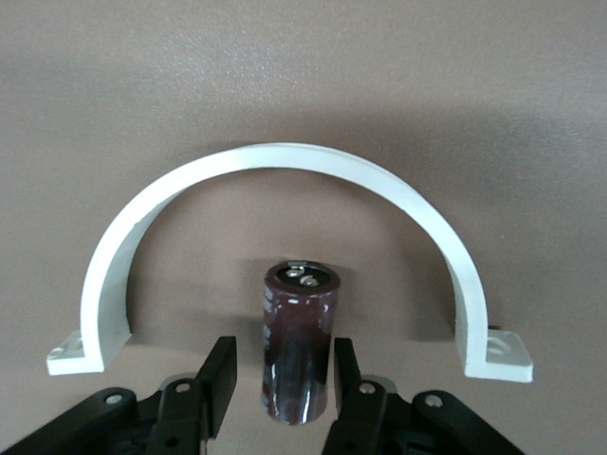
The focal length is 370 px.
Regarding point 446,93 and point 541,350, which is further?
point 541,350

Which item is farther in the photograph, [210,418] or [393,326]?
[393,326]

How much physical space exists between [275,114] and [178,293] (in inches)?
3.55

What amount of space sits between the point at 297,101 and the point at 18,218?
0.434 ft

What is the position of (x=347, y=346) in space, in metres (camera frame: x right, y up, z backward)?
(0.017, -0.047, -0.150)

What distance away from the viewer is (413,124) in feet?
0.455

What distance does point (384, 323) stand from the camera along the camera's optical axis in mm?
165

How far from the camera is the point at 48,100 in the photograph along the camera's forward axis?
0.144 meters

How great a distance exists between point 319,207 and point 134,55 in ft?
0.298

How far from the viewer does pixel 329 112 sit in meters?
0.139

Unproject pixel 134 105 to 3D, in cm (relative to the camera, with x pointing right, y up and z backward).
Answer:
(-6.7, 4.9, -14.3)

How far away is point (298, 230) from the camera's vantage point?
15.4cm

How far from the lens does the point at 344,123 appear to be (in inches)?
5.52

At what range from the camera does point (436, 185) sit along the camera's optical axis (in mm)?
145

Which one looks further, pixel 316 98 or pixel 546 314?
pixel 546 314

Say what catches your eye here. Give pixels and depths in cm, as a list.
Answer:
- white half-round clamp (274, 156): 12.4 cm
- upright dark brown electrolytic capacitor (299, 341): 13.8 cm

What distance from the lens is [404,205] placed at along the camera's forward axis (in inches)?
5.07

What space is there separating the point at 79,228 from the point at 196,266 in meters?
0.054
